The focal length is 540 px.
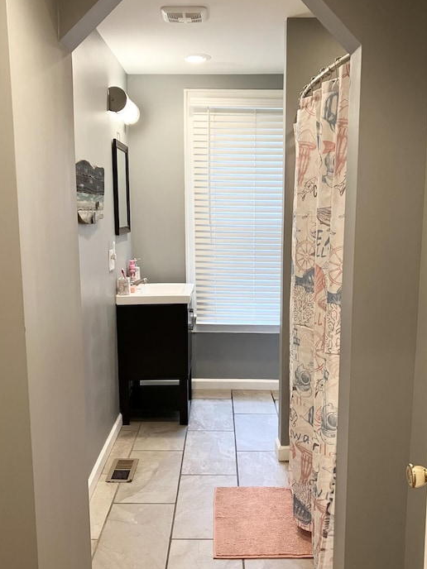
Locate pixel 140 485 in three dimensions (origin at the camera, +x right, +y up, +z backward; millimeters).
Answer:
(-407, -1115, -2975)

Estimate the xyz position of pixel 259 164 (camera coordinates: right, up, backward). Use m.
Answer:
(0.36, 0.94, -4.29)

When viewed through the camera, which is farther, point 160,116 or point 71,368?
point 160,116

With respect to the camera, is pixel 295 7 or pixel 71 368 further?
pixel 295 7

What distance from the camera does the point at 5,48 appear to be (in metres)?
1.12

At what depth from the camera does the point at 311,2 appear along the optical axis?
1552mm

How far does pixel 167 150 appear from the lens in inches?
169

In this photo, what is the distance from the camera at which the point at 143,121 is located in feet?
14.0

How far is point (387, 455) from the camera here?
1.63m

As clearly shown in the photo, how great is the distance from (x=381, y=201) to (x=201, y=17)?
1862 millimetres

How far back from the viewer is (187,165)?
430cm

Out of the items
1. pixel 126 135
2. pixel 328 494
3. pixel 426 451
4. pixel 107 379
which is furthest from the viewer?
pixel 126 135

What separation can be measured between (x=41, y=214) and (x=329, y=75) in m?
1.39

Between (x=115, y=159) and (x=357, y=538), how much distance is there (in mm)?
2730

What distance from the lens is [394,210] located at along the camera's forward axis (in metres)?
1.55

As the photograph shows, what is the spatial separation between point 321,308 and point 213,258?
2.39 m

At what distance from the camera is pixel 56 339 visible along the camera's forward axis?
56.6 inches

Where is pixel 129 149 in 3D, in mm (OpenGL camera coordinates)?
(-654, 1052, -4260)

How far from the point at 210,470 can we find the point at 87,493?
1.47 metres

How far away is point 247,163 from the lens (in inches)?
169

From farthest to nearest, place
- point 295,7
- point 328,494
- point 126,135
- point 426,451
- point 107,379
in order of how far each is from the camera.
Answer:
point 126,135 > point 107,379 > point 295,7 > point 328,494 > point 426,451

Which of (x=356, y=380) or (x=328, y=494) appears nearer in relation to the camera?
(x=356, y=380)

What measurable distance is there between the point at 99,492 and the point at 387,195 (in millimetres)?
2226
